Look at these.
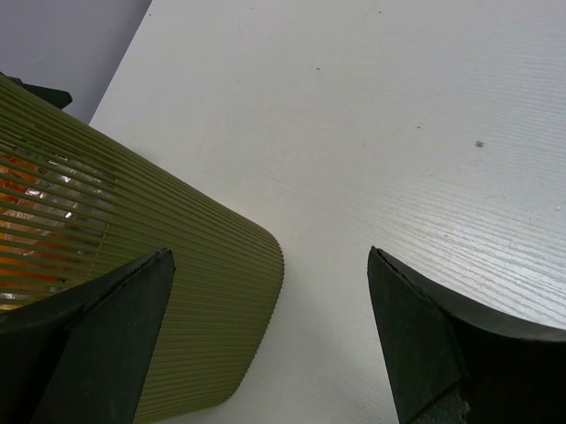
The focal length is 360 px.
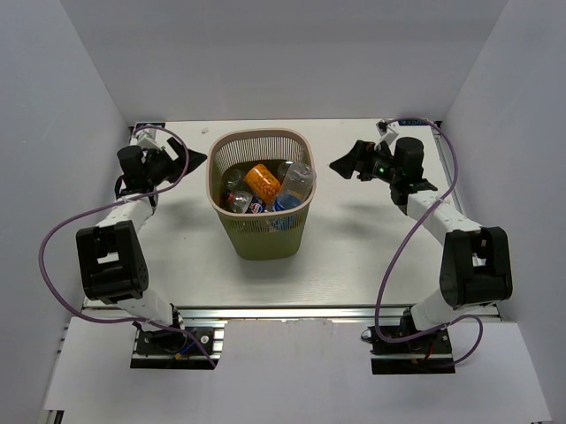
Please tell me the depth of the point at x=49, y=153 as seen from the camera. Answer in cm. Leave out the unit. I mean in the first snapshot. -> 18.6
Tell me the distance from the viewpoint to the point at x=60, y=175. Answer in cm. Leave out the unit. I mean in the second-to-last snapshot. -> 18.9
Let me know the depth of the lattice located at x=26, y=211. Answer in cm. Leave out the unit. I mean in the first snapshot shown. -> 17.8
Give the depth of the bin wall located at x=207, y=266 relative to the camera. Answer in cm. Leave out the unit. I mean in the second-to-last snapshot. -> 27.8
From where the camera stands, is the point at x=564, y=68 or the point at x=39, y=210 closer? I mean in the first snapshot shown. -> point at x=39, y=210
